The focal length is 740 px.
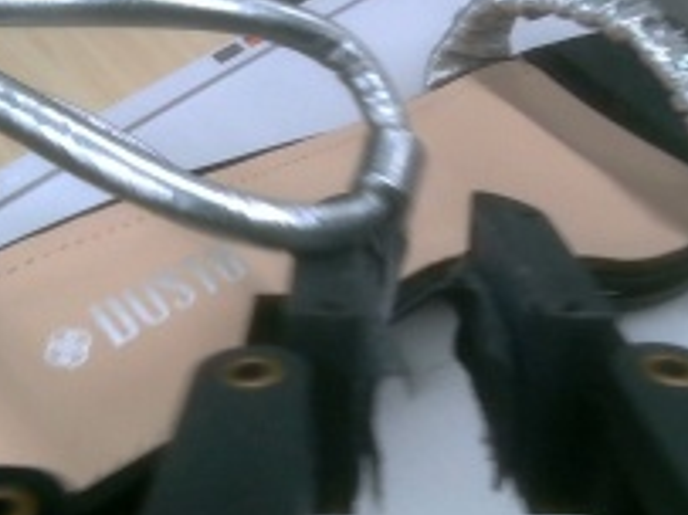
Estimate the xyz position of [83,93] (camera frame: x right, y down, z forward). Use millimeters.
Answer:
(-155, -98, 432)

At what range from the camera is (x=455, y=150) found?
186 mm

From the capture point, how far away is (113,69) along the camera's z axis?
443 mm

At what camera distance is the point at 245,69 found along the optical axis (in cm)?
22.0

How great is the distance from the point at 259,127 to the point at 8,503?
15.8 centimetres

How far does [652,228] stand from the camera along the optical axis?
178 millimetres

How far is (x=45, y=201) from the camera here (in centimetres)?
19.0

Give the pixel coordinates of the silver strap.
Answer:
(191, 194)

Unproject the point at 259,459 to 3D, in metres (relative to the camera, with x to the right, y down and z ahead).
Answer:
(-0.007, 0.016, 0.062)

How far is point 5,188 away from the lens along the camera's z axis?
7.50 inches

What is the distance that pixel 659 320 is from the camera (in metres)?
0.193

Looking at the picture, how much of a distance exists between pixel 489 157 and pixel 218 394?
13.1 centimetres

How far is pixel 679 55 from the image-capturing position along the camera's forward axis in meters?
0.174
